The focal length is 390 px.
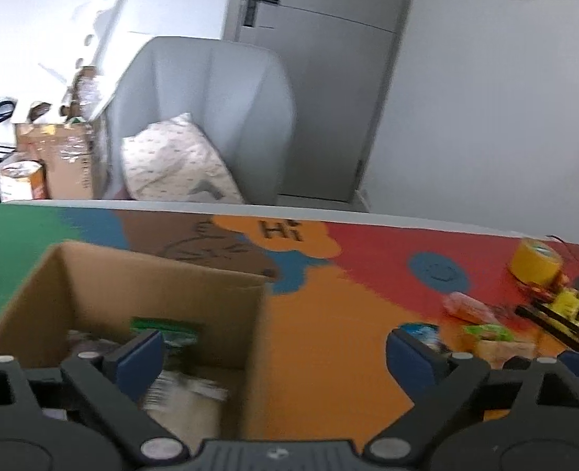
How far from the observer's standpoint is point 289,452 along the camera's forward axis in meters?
0.059

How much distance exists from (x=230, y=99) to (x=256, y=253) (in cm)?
67.1

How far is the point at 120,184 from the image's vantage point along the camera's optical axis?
900 mm

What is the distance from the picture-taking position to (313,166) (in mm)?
2134

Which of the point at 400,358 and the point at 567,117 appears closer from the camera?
the point at 400,358

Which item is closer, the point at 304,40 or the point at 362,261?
the point at 362,261

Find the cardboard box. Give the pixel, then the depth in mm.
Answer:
(155, 268), 253 mm

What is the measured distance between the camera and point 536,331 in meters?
0.434

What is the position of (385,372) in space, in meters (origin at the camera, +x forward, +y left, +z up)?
(0.343, -0.090, -0.127)

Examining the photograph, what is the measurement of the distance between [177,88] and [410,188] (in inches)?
44.41

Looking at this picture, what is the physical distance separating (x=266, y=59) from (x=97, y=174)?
1.103 m

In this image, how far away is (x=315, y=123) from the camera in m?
2.000

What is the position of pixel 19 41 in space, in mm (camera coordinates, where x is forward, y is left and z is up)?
(1421, 1334, 979)

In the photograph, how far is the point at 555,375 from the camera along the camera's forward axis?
78 millimetres

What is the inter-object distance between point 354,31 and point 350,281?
1701mm

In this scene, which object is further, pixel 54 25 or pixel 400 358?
pixel 54 25

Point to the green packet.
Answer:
[168, 329]

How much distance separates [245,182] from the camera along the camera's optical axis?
3.397 feet

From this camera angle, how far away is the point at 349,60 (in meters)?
1.833
